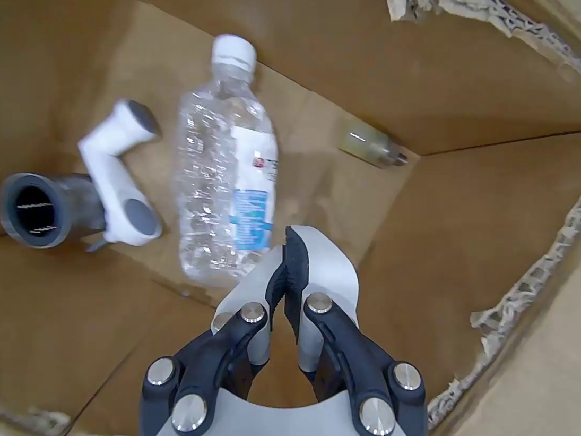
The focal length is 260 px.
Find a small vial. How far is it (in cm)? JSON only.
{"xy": [372, 144], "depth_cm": 20.3}
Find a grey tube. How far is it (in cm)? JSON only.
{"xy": [33, 211], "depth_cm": 17.1}
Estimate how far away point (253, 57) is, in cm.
18.7
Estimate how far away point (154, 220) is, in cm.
21.9
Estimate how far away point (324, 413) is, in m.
0.061
